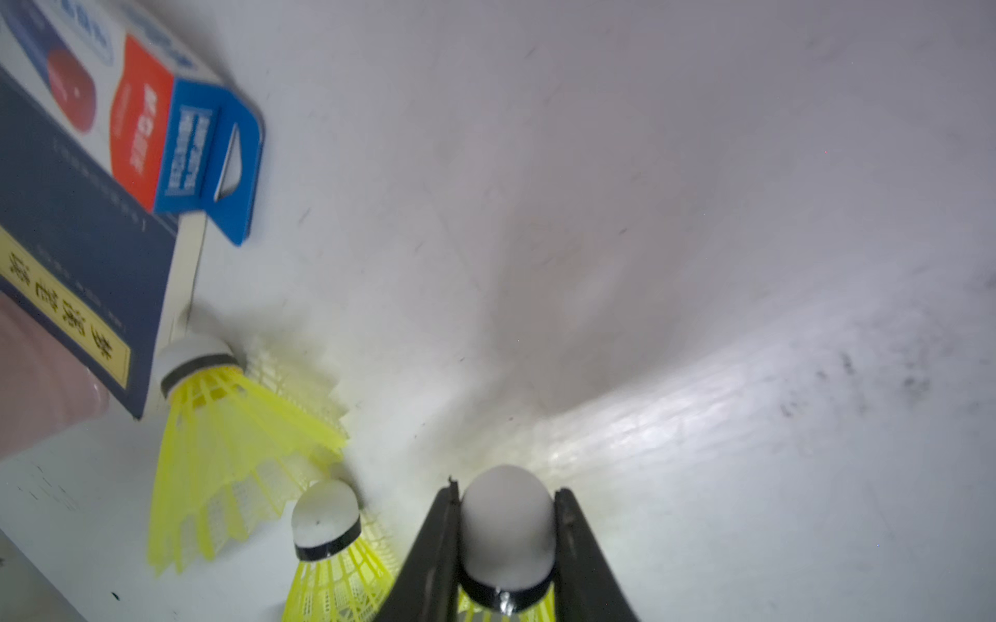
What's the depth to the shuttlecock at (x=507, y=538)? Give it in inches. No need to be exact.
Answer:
around 3 in
